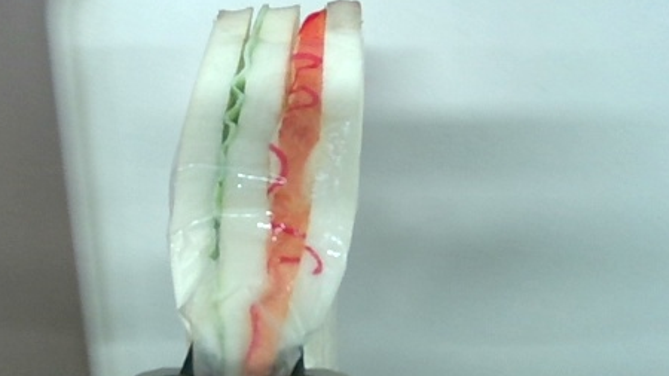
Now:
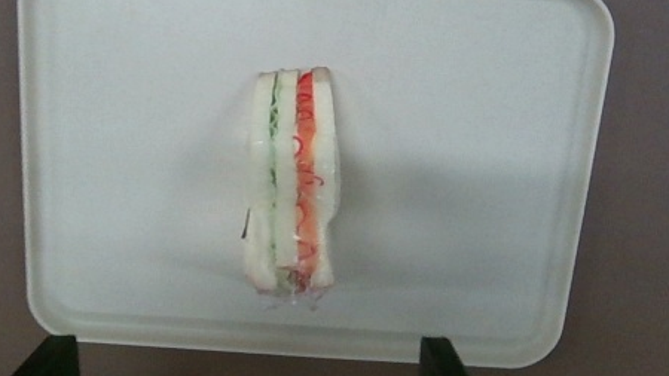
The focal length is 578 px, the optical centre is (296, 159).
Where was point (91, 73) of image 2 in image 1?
[156, 111]
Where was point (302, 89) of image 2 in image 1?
moved
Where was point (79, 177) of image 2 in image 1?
[151, 250]
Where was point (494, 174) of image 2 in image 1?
out of view
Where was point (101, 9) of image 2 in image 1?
[163, 23]
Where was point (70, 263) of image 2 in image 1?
[148, 360]
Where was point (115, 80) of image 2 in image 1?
[189, 118]
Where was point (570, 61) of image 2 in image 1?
out of view
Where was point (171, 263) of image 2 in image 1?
hidden
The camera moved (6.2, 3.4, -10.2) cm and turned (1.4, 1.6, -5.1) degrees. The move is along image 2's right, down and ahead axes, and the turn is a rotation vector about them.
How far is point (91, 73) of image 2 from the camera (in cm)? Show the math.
Same point in image 1: (156, 111)
Lens distortion: small
Without the rotation = (156, 111) rotated by (-1.4, -1.6, 5.1) degrees = (143, 112)
Disparity in x = 143 - 91 = 52 px
Pixels from centre = 143 - 296 = -153 px
Depth = (focal length · move right - pixels from centre · move ahead) / disparity = (578 · 6.2 - (-153) · (-10.2)) / 52 = (3583.6 - 1560.6) / 52 = 2023 / 52 = 38.9 cm
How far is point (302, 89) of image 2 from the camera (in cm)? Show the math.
Same point in image 1: it moved, so can't triangulate
Depth by eye ≈ 35.7 cm
